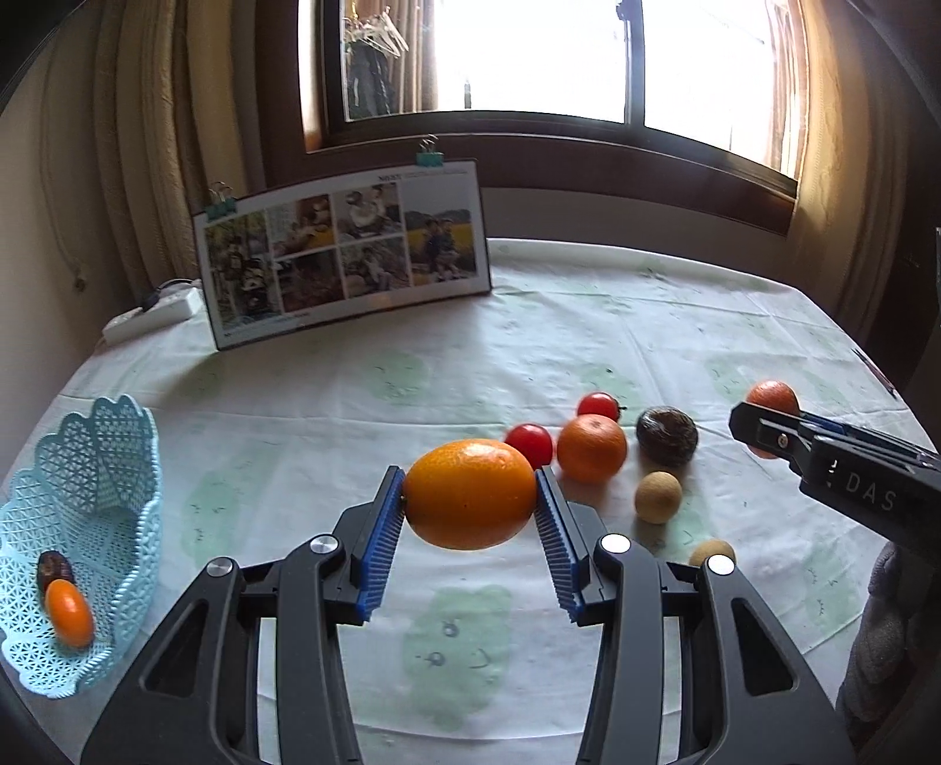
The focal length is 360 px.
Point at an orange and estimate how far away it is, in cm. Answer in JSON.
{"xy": [469, 492], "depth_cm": 10.2}
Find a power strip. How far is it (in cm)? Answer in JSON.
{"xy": [177, 306], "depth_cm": 36.0}
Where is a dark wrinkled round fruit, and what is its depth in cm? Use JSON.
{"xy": [668, 436], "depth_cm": 18.6}
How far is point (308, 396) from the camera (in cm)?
25.0
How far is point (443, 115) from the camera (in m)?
0.635
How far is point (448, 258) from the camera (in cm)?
34.6
